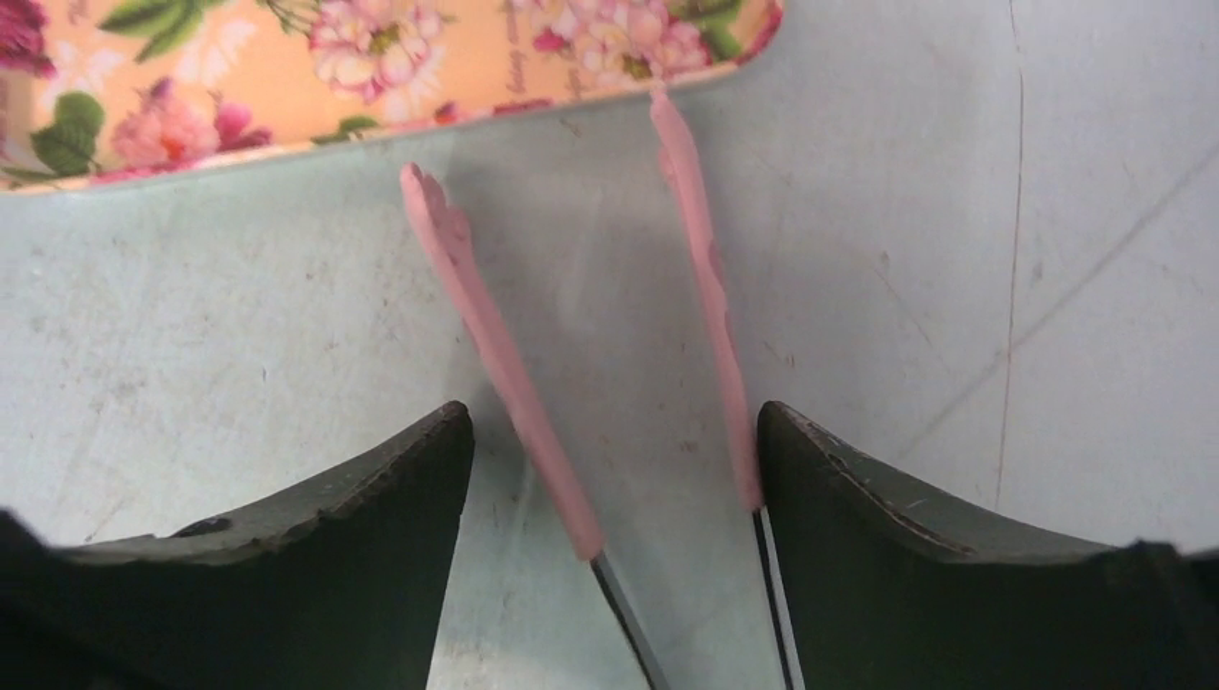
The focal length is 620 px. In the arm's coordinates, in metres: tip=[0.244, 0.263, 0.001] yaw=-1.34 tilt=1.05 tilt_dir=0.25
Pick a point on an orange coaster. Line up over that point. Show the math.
Orange coaster: at (154, 86)
Where the gripper would land: (612, 421)
Offset right in the picture ≈ -0.125 m
Offset up in the picture ≈ 0.091 m
Picture right, in the arm's axes = (cos(yaw), sin(yaw)) = (cos(-1.34), sin(-1.34)) = (0.229, -0.973)
Picture up, in the arm's axes = (-sin(yaw), cos(yaw)) = (0.973, 0.229)
Move = offset right × picture right + offset up × picture up = -0.125 × (0.229, -0.973) + 0.091 × (0.973, 0.229) = (0.060, 0.142) m
Target = tip + move = (0.244, 0.263) + (0.060, 0.142) = (0.304, 0.405) m
Length of the move = √(0.060² + 0.142²) = 0.154 m
Lined up to begin with (within 0.02 m)? 0.154 ≥ 0.02, so no
